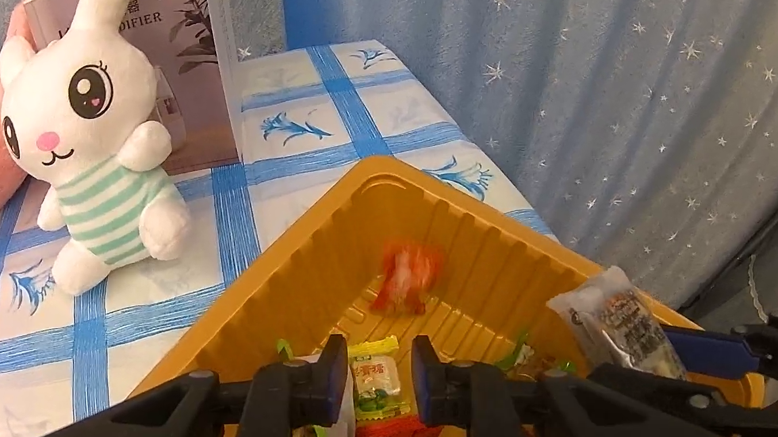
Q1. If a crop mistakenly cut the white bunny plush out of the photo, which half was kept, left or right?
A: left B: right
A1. B: right

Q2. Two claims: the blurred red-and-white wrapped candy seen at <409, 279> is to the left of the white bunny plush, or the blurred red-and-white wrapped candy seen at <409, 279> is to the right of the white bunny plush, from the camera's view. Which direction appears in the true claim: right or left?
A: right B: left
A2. A: right

